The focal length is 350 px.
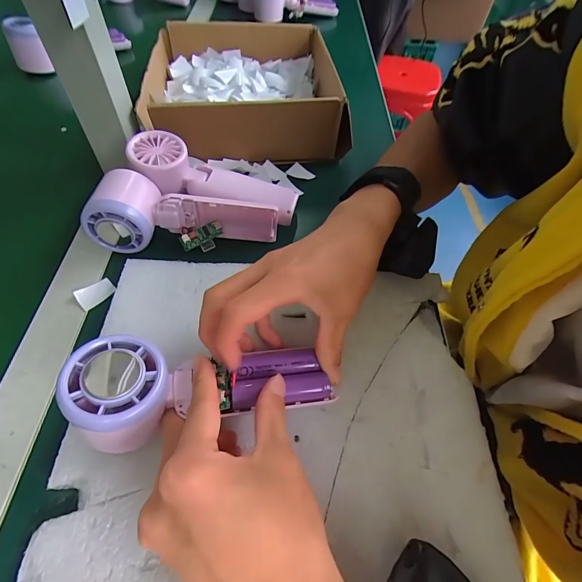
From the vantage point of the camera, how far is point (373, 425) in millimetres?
240

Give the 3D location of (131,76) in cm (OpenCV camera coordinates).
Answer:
(-27.9, -37.6, 60.7)

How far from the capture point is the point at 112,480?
0.211 meters

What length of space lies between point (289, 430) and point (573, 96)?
0.930 ft

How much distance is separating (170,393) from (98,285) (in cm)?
14.3

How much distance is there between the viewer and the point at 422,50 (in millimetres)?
1531

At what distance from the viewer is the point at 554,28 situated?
238 mm

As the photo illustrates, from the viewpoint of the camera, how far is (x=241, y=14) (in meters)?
0.659

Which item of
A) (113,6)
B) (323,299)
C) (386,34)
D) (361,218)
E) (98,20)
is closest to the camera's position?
(323,299)

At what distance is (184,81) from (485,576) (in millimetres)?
540

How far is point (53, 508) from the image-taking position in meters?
0.211

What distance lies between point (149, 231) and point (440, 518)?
0.994 ft

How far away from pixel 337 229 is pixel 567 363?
0.186 m

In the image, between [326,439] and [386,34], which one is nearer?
[326,439]

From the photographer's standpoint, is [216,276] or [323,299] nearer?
[323,299]

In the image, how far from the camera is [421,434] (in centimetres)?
23.5

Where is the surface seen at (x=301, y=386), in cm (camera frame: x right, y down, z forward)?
(0.7, 6.5, 23.5)

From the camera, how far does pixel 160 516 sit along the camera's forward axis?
0.150 m

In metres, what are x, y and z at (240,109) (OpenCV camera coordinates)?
(-0.050, -0.180, 0.343)

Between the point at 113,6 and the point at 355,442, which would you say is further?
the point at 113,6

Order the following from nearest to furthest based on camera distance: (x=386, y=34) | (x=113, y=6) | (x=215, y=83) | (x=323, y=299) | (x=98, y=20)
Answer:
(x=323, y=299) < (x=98, y=20) < (x=215, y=83) < (x=113, y=6) < (x=386, y=34)

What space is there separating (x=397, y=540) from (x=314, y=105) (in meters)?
0.376

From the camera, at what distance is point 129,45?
549mm
